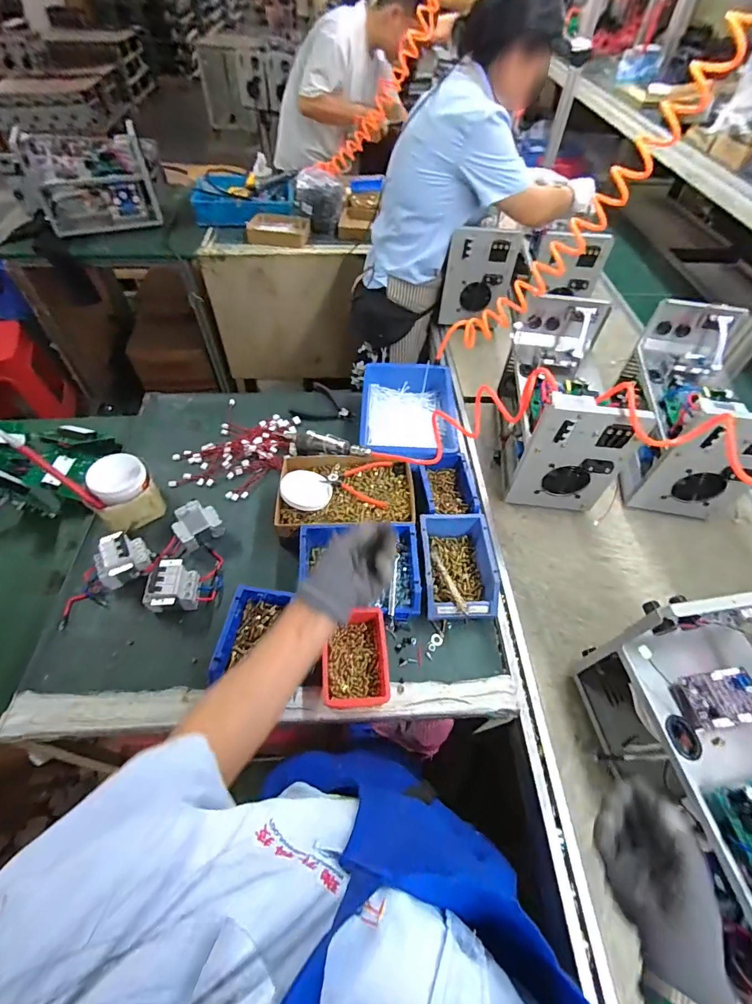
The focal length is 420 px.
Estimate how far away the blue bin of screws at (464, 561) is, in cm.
75.2
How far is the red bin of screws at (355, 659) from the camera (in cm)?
66.7
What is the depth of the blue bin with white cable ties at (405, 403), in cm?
99.3
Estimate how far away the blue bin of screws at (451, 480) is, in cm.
86.4
